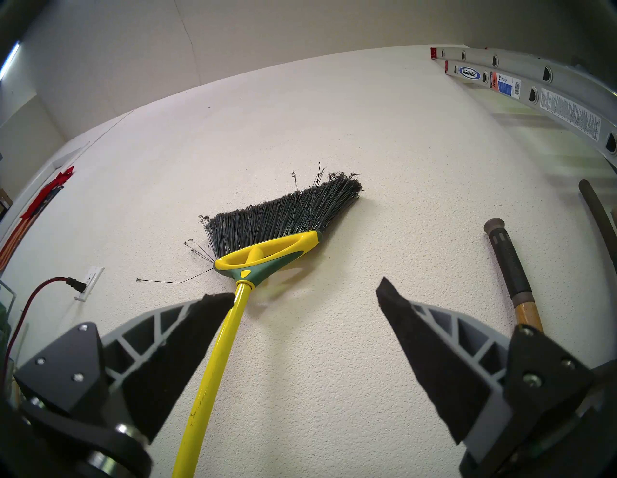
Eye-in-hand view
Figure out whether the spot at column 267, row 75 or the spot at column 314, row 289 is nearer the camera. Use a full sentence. Checking the spot at column 314, row 289 against the spot at column 267, row 75, the one with less depth is the spot at column 314, row 289.
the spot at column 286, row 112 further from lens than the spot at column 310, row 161 Yep.
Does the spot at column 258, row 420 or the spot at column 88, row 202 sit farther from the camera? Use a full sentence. As for the spot at column 258, row 420 and the spot at column 88, row 202, the farther away is the spot at column 88, row 202.
